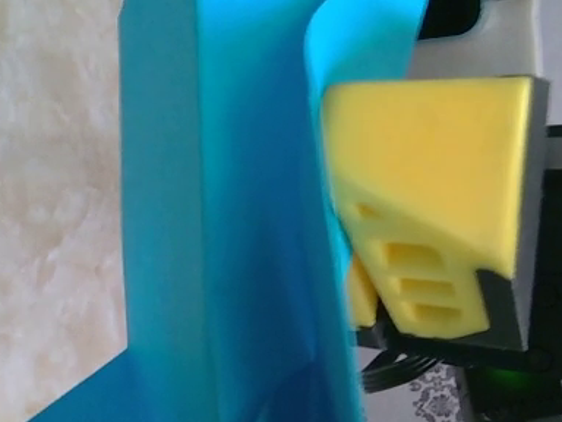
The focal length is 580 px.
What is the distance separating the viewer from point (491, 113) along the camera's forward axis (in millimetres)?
85

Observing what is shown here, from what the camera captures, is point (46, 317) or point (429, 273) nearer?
point (429, 273)

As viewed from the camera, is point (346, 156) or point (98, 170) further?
point (98, 170)

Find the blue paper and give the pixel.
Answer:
(212, 264)

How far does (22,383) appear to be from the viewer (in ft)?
1.05

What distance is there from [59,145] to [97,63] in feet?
0.39

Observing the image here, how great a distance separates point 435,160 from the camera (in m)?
0.08

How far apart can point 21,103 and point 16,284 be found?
0.13 meters

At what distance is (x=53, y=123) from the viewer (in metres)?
0.41

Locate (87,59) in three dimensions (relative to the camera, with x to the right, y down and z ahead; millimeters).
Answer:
(-165, -129, 483)

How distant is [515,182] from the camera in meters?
0.09

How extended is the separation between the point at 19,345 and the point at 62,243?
86mm

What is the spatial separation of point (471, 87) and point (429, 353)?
7.1 centimetres

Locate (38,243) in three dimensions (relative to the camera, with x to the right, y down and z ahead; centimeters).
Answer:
(-16.0, 2.1, 36.3)

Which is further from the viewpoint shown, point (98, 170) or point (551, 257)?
point (98, 170)

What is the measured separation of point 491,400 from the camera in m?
0.23

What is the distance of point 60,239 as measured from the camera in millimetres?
388

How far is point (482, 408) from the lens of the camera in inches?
9.09
